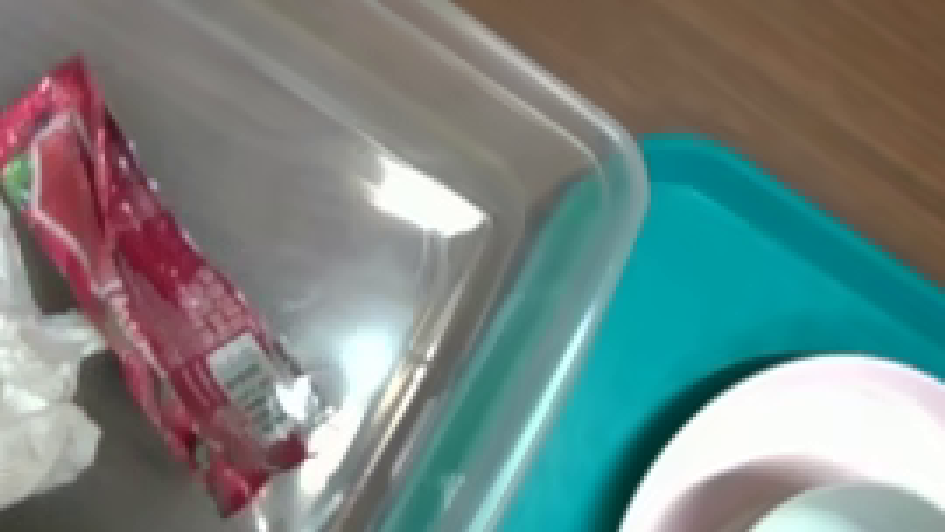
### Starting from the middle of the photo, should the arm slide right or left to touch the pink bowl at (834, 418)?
right

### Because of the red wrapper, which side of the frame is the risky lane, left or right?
left

